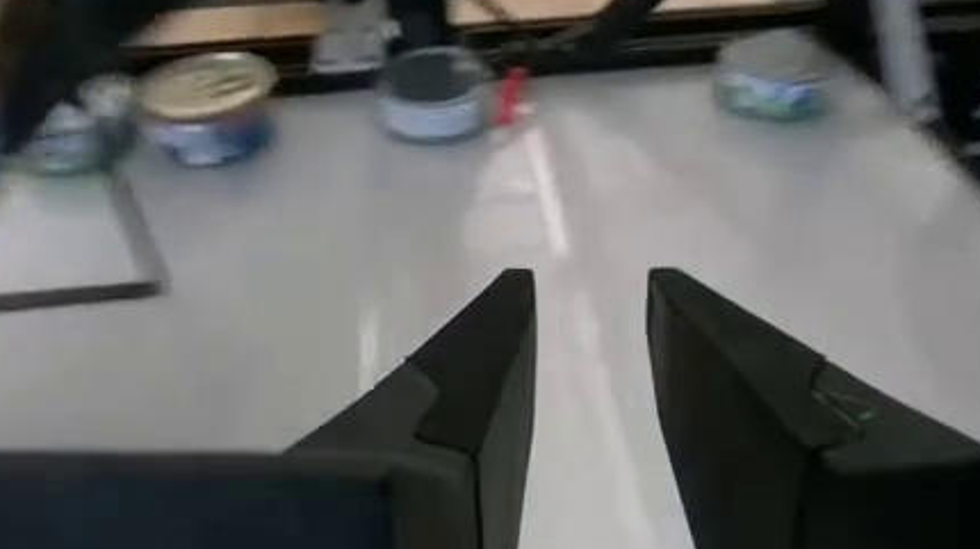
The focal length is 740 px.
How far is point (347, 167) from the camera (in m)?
0.51
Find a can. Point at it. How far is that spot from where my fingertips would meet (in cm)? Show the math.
Where the fingertips would meet: at (594, 300), depth ≈ 11.0 cm
Can: at (203, 94), depth ≈ 50.9 cm
Forward = object depth - fingertip depth = 50.9 - 11.0 = 39.9 cm
Right of the fingertips ≈ -23.3 cm
Down from the fingertips ≈ -7.2 cm
Total distance = √(forward² + right² + down²) = √(39.9² + (-23.3)² + (-7.2)²) = 46.8 cm
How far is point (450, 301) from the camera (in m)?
0.41
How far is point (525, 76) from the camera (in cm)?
59.7
